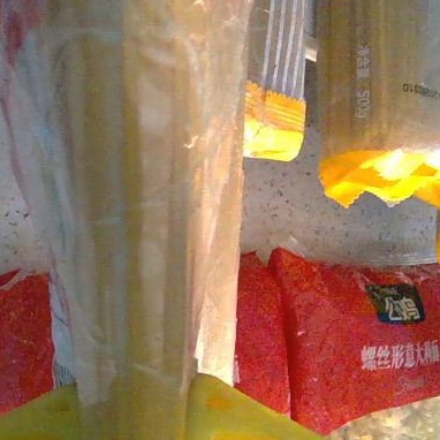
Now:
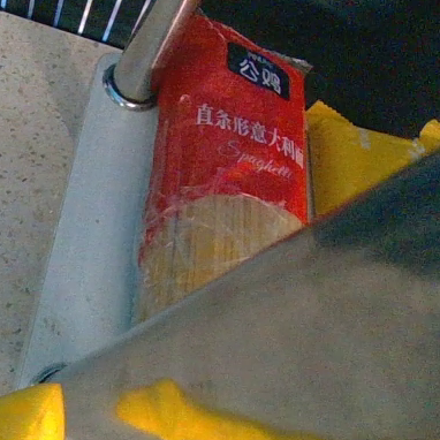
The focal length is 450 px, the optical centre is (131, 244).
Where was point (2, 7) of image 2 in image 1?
out of view
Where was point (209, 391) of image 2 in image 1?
moved
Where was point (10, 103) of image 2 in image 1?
out of view
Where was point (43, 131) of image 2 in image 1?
out of view
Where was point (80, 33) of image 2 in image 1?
out of view
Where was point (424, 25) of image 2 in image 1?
out of view
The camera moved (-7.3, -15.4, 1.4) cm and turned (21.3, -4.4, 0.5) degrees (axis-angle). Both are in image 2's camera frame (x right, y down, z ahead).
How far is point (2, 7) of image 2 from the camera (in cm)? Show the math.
In image 1: out of view, so can't triangulate
Estimated depth: about 30.8 cm
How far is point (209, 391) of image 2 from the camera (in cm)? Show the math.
In image 1: it moved, so can't triangulate
Estimated depth: about 6.1 cm
